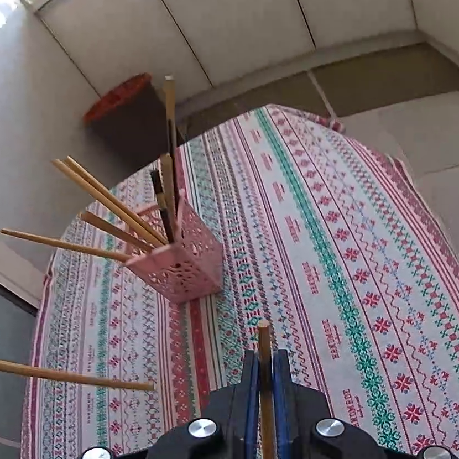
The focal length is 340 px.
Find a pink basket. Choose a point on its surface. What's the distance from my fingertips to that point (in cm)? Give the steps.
Where the fingertips would meet: at (269, 372), depth ≈ 12.9 cm
Pink basket: at (184, 271), depth ≈ 34.6 cm
Forward = object depth - fingertip depth = 34.6 - 12.9 = 21.7 cm
Right of the fingertips ≈ -8.6 cm
Down from the fingertips ≈ -4.4 cm
Total distance = sqrt(forward^2 + right^2 + down^2) = sqrt(21.7^2 + (-8.6)^2 + (-4.4)^2) = 23.8 cm
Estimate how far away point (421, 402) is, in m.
0.248
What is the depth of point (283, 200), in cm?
42.0
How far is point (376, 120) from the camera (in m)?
0.831
